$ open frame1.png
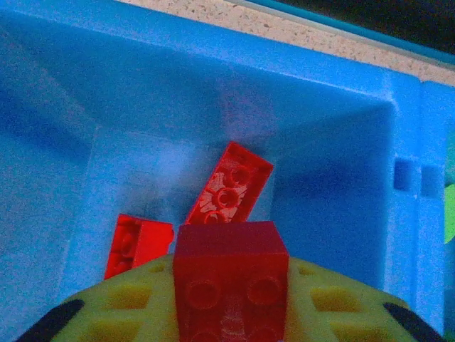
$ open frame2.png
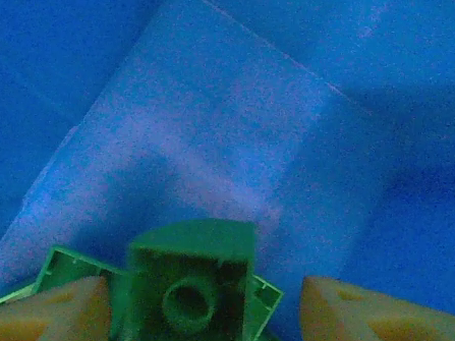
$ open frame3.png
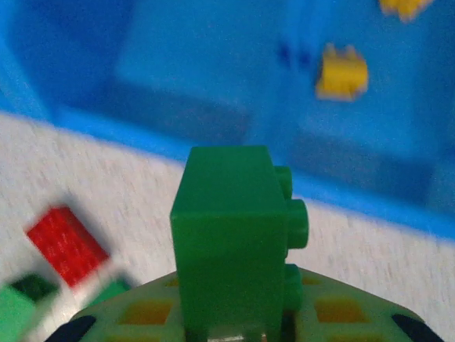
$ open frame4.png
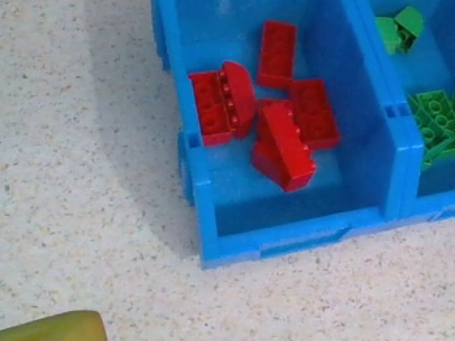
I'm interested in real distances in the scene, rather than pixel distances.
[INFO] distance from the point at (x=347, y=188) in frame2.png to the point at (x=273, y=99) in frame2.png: 2.0 inches
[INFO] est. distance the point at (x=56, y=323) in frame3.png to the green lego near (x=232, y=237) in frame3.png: 11.2 inches
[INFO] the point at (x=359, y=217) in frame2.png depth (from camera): 7.0 inches
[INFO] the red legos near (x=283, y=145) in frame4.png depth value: 15.4 inches
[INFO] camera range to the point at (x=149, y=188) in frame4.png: 17.3 inches
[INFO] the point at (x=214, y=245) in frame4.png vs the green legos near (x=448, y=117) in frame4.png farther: the green legos near (x=448, y=117) in frame4.png
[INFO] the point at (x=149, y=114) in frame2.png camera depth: 6.3 inches
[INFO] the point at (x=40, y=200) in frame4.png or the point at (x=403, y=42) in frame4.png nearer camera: the point at (x=40, y=200) in frame4.png
